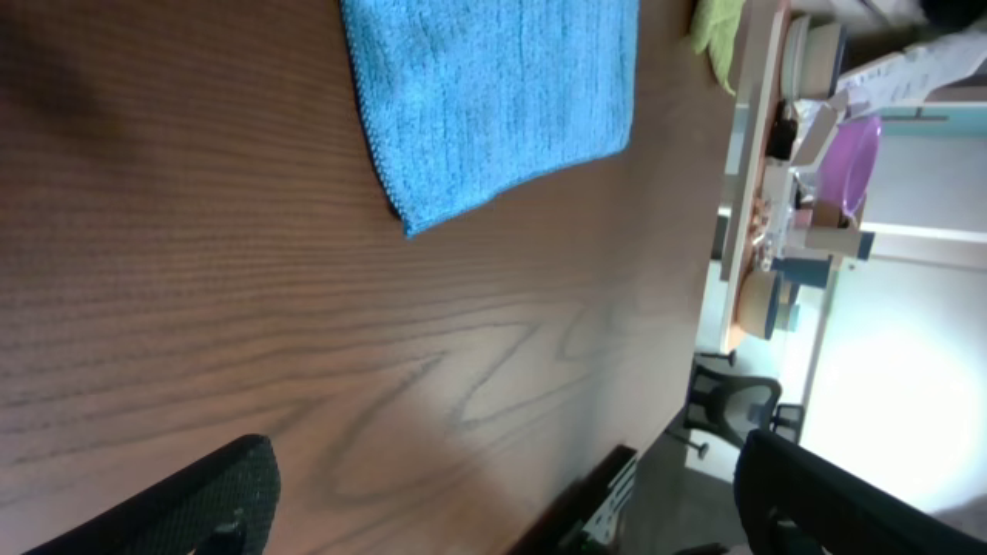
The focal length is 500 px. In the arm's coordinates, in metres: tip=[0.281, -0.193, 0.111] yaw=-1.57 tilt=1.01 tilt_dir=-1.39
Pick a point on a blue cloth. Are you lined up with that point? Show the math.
Blue cloth: pixel (495, 77)
Spot straight below the gripper: (171, 318)
Error right in the image ≈ 0.177 m
Error up in the image ≈ 0.083 m
Image right, in the arm's axes = (cos(yaw), sin(yaw)) = (cos(-1.57), sin(-1.57)) = (0.001, -1.000)
Image up, in the arm's axes = (-sin(yaw), cos(yaw)) = (1.000, 0.001)
Move = error right × image right + error up × image up = 0.177 × (0.001, -1.000) + 0.083 × (1.000, 0.001) = (0.083, -0.177) m
New position = tip + move = (0.281, -0.193) + (0.083, -0.177) = (0.364, -0.370) m
Distance to move = √(0.083² + (-0.177)²) = 0.195 m
Lined up (within 0.02 m)? 0.195 ≥ 0.02, so no
